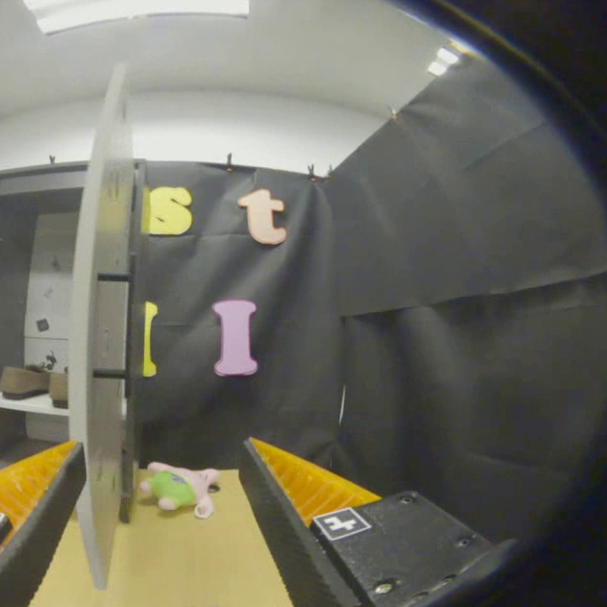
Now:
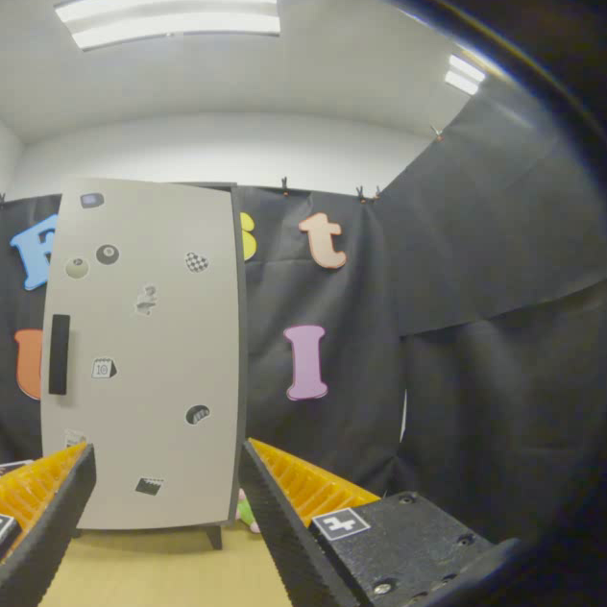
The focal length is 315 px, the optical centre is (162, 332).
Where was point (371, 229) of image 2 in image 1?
[318, 207]
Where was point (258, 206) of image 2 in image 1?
[199, 181]
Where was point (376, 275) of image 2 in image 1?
[318, 253]
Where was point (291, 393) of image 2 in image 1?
[218, 368]
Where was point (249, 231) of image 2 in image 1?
[185, 206]
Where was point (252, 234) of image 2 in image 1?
[188, 209]
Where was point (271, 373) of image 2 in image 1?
[198, 347]
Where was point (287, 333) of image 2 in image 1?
[216, 308]
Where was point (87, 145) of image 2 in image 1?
[48, 121]
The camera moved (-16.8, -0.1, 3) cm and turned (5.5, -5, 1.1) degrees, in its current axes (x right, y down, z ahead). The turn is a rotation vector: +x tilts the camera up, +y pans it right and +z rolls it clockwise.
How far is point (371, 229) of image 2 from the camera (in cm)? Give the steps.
In image 1: (318, 207)
Lens distortion: too large to triangulate
Depth ≈ 112.5 cm
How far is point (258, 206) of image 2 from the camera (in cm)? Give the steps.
In image 1: (199, 181)
Lens distortion: too large to triangulate
Depth ≈ 123.8 cm
